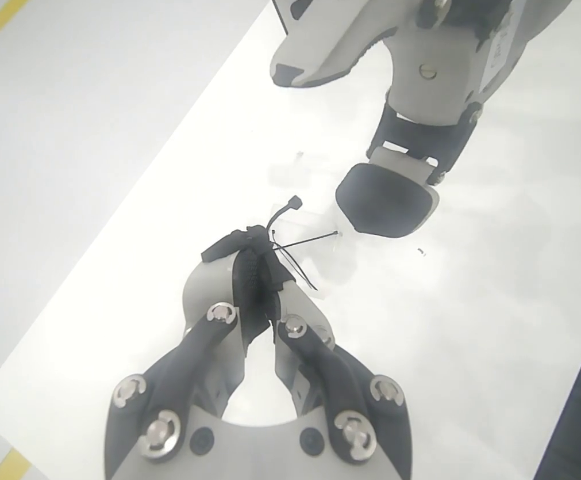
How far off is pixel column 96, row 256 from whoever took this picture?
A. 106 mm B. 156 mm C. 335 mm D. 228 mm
C. 335 mm
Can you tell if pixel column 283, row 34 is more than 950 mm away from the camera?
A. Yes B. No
B. No
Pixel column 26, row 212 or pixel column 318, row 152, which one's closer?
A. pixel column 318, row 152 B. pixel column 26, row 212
A. pixel column 318, row 152
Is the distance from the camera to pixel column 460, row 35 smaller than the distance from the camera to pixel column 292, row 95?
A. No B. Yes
B. Yes
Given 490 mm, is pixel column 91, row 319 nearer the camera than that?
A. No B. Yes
B. Yes
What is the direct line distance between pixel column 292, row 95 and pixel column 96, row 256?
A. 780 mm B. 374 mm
B. 374 mm
